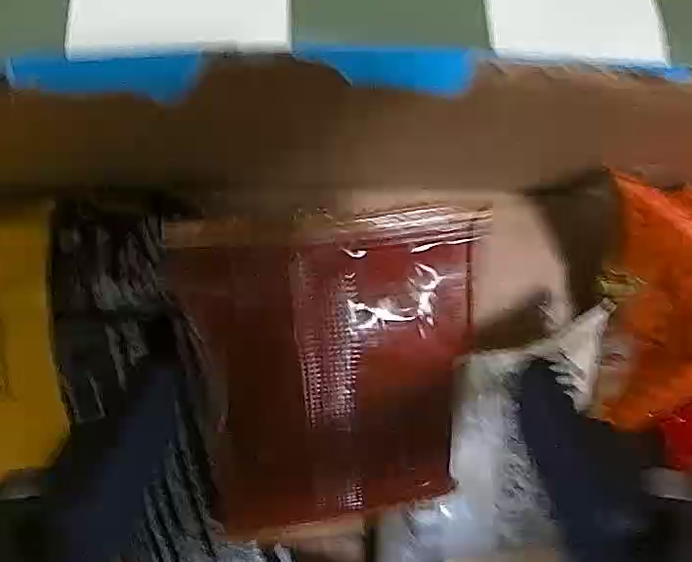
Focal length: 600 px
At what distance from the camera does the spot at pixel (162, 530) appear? It's about 14.9 cm away.
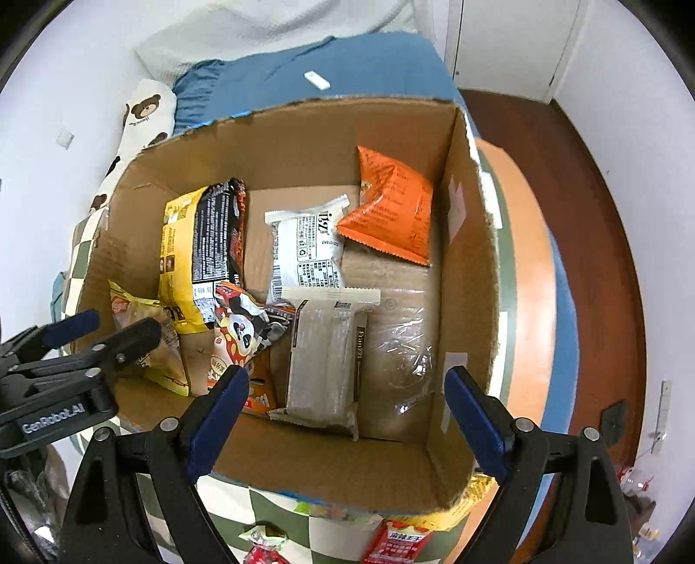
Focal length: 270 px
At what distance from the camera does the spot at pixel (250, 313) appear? It's about 21.0 cm away.
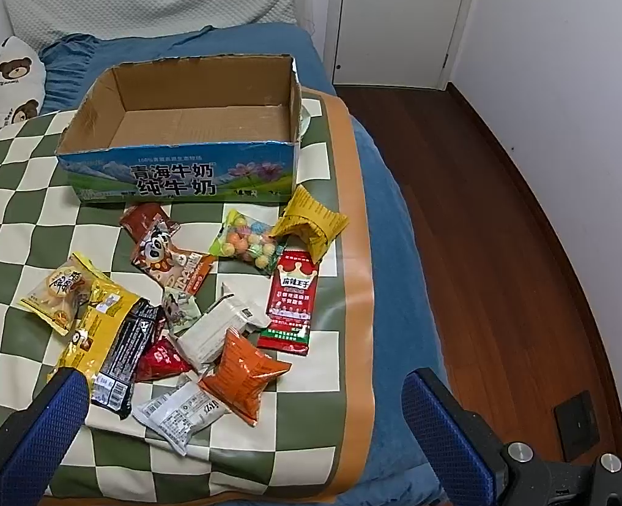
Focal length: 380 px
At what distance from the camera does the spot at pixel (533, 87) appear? It's about 173.1 cm away.
